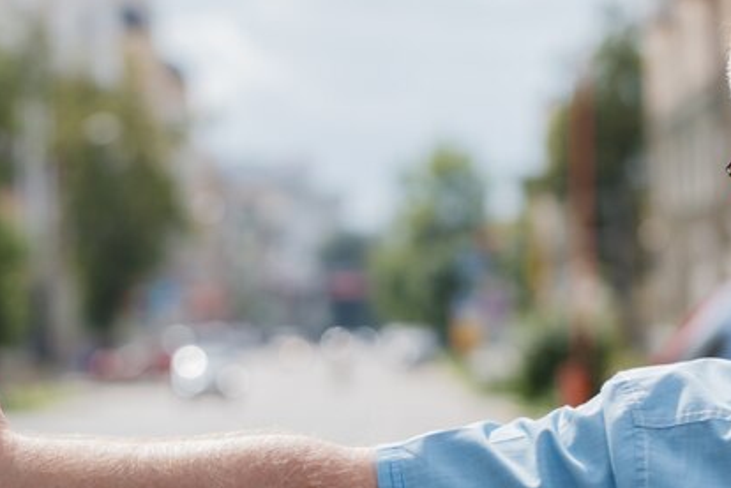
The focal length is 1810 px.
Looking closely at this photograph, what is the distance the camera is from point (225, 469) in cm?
202

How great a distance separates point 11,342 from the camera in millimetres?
51133

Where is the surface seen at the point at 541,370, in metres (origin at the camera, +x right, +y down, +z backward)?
(4.02, 2.89, -41.50)

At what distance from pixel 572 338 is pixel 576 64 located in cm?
608

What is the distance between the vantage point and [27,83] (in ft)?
175

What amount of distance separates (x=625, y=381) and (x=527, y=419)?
0.13 m

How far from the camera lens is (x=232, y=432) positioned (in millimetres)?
2155

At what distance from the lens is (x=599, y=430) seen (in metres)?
1.85

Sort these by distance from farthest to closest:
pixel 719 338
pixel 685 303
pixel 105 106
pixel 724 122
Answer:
pixel 105 106
pixel 685 303
pixel 724 122
pixel 719 338

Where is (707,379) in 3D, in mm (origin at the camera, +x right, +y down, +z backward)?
(354, 140, -1876)

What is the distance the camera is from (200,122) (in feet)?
247

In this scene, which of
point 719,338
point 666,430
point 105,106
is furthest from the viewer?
point 105,106

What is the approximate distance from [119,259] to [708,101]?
35.3 metres

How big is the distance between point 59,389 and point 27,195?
1018 cm

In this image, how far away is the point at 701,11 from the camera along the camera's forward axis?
44442 millimetres

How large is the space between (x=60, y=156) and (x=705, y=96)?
33397 mm

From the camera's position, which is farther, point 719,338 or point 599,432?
point 719,338

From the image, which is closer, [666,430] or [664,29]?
[666,430]

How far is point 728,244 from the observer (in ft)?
136

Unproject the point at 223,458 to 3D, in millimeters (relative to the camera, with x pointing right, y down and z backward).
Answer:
(-159, 240, -2026)

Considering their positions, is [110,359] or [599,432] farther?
[110,359]

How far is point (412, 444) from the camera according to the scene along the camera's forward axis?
1.93 metres

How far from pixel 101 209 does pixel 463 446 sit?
70.8m
